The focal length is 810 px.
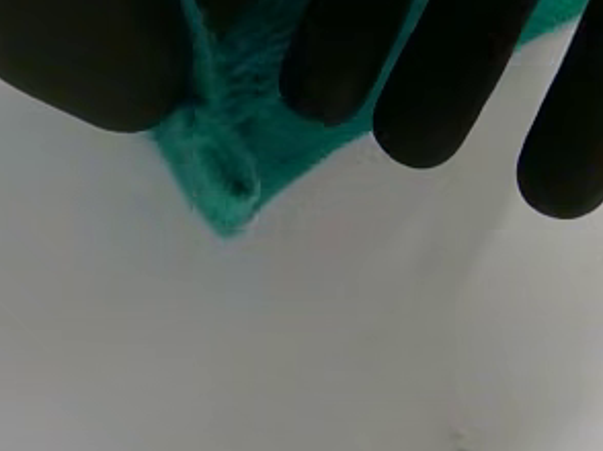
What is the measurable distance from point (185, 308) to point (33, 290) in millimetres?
33

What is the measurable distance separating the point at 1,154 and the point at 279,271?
2.64 inches

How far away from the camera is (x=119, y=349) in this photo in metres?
0.178

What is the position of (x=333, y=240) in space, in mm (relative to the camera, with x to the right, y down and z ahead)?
(7, 3, 188)

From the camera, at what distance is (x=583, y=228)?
0.665 ft

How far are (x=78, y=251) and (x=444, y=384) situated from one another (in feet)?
0.291

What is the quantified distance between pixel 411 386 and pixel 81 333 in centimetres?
7.5

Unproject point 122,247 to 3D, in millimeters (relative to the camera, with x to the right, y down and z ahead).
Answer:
(-40, 5, 181)

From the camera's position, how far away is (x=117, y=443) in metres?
0.176

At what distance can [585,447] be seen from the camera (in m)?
0.196

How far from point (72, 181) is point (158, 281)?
3.0 centimetres

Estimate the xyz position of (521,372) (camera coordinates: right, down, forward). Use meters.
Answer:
(0.053, 0.035, 0.195)

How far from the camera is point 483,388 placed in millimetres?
192

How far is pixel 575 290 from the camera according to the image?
0.201 m

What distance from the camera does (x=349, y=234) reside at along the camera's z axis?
0.620ft

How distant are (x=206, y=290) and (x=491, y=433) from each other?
7.5 cm

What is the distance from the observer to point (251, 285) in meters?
0.184

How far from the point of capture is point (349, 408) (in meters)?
0.186
